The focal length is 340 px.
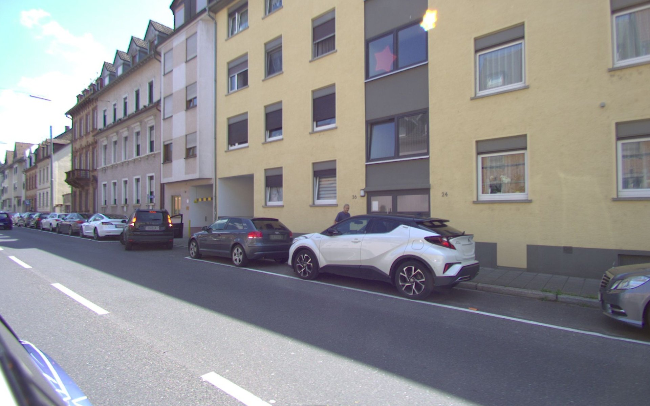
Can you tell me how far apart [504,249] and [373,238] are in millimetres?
4326

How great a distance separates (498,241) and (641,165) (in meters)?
3.23

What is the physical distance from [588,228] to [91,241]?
69.9ft

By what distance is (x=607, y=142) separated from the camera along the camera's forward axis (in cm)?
732

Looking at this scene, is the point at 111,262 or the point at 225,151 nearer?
the point at 111,262

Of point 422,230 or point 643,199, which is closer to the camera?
point 422,230

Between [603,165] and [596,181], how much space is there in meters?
0.36

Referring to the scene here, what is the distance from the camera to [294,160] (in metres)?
13.7

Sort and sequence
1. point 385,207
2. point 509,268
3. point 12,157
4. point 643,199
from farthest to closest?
point 12,157, point 385,207, point 509,268, point 643,199

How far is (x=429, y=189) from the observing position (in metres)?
9.97

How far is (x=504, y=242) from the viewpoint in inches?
340

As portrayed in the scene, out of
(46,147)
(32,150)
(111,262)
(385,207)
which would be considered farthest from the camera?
(32,150)

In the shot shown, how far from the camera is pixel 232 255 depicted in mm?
9500

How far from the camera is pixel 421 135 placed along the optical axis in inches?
609

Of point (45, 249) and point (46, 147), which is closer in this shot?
point (45, 249)

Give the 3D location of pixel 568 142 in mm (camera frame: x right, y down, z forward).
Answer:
(5735, -1330, 7799)

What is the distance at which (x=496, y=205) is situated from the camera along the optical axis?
8772 millimetres

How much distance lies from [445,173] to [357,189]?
3.04 metres

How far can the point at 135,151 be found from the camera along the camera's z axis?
24930 millimetres

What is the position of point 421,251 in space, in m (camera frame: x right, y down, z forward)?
(1.77, 0.85, 5.90)

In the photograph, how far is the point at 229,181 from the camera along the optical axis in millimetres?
17919

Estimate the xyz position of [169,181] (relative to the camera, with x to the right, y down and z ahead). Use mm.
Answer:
(-8793, -1134, 19796)

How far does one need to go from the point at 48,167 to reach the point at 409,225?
2115 inches
